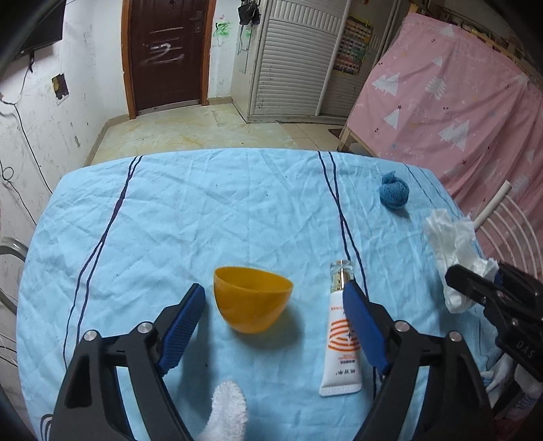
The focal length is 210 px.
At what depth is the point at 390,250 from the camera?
0.169 m

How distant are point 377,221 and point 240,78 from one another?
208.1 cm

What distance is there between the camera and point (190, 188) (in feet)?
0.553

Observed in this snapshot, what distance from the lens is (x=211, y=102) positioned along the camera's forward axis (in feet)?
6.417

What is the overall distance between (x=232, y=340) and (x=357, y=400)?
0.090 meters

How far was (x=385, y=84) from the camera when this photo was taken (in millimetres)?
1062

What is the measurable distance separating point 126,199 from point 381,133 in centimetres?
157.2

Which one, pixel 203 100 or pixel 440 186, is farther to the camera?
pixel 203 100

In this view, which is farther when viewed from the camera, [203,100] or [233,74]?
[203,100]

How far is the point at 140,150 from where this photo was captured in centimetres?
133.9

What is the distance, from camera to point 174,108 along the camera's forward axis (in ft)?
5.970

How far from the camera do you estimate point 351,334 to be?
4.25 inches

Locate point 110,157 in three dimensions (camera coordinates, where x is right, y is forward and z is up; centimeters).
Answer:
(-133.8, 125.7, 61.2)

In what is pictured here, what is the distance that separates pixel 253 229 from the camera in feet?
0.512

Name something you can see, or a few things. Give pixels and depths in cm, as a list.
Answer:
- blue balled sock (394, 192): 19.0 cm
- white-and-orange tube (341, 339): 10.7 cm
- tilted yellow bowl (251, 299): 8.9 cm

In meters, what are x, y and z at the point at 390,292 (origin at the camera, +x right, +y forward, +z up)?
(0.094, 0.143, -0.049)

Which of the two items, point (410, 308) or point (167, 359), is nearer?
point (167, 359)

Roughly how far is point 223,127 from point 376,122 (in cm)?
128.0
